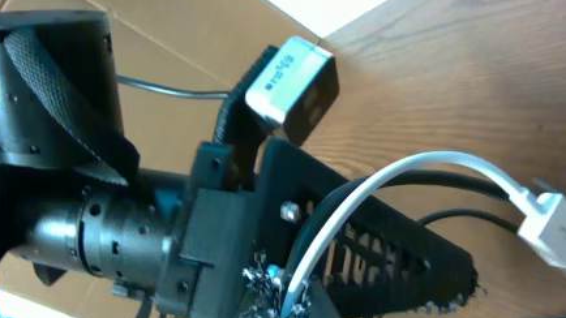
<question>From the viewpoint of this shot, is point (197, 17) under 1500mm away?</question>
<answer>yep</answer>
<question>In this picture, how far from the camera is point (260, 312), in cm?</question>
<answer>7.6cm or so.</answer>
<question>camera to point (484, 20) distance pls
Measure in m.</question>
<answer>The camera is 0.457m from point (484, 20).</answer>
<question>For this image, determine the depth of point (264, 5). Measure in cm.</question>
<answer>Maybe 96.8cm.</answer>
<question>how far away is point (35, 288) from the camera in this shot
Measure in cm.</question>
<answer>Depth: 82.3cm.</answer>
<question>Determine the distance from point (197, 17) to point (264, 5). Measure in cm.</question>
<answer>Estimated: 15.7cm.</answer>
